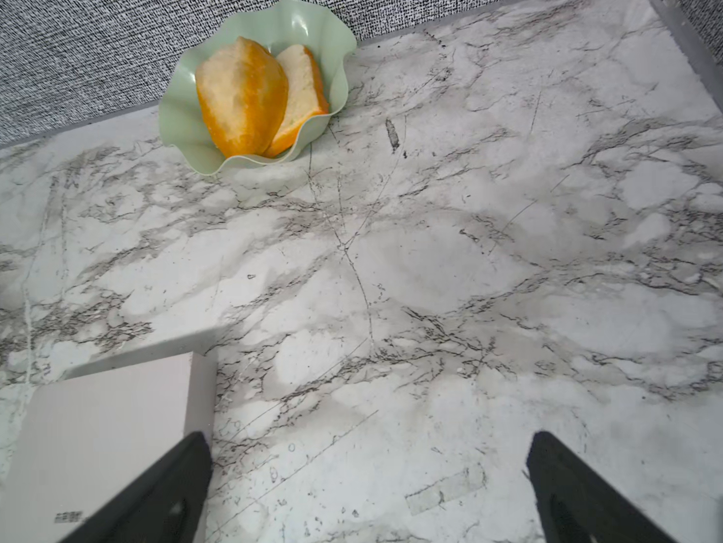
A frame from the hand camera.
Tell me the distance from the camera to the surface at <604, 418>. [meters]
I'd say 0.226 metres.
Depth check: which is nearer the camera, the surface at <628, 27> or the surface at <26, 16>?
the surface at <628, 27>
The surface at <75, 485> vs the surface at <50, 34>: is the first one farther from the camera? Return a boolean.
False
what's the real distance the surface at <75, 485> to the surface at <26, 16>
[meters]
Looks like 0.502 metres.
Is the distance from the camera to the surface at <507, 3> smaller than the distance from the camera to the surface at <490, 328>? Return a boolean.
False
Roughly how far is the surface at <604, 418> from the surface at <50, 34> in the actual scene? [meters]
Best guess: 0.705 metres.
